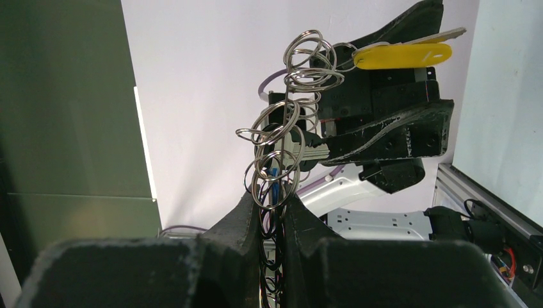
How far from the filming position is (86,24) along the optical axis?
0.915 metres

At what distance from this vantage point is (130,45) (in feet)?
2.704

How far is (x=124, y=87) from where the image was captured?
0.971 metres

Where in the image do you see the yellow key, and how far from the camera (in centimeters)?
(403,54), 20.5 centimeters

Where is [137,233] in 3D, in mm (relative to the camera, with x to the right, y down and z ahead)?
(-606, 346, 1215)

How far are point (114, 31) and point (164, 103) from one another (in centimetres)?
31.0

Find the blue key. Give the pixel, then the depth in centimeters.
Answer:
(275, 189), 12.5 centimeters

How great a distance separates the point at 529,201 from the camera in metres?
0.470

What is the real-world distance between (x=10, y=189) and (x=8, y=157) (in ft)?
0.523

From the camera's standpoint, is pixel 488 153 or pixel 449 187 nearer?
pixel 488 153

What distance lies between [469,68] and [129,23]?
3.048 ft

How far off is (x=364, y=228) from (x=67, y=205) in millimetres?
1305

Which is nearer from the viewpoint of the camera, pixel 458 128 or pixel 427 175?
pixel 458 128

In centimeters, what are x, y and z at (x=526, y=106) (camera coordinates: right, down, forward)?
(44.3, -8.4, 47.7)

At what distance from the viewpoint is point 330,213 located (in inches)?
21.13

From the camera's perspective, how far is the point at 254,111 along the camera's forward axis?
83.5cm

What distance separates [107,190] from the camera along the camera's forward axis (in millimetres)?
1165

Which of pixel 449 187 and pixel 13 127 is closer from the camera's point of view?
pixel 449 187

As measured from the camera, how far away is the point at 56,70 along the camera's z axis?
3.290ft
